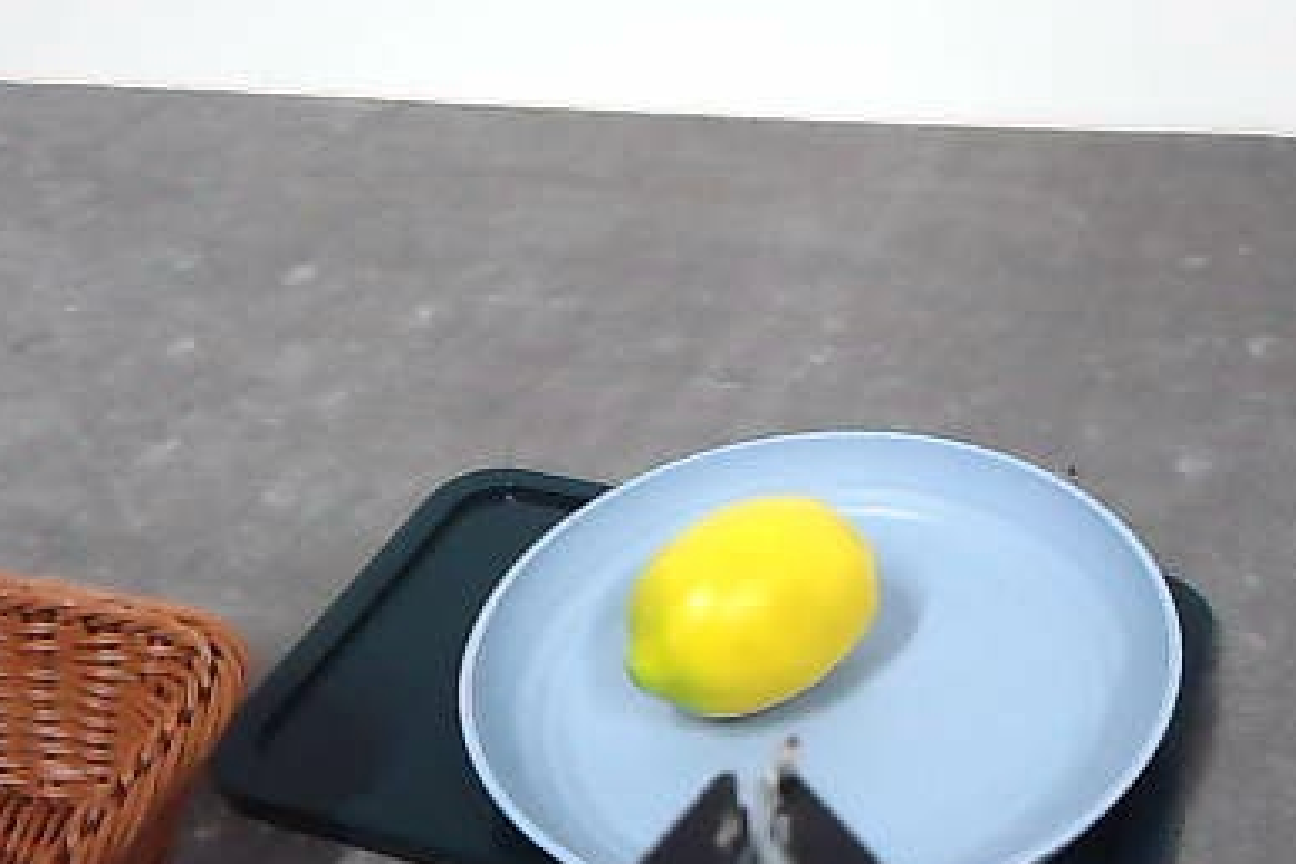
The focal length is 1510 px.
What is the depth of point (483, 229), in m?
0.717
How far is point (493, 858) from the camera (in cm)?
40.1
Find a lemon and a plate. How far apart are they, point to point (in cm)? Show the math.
Lemon: pixel (755, 607), depth ≈ 39.8 cm
Plate: pixel (1016, 694), depth ≈ 42.3 cm
Difference across the image ≈ 7.8 cm
Depth difference = 42.3 − 39.8 = 2.5 cm
Straight-line distance = √(difference across the image² + depth difference²) = √(7.8² + 2.5²) = 8.2 cm
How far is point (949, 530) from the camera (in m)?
0.475
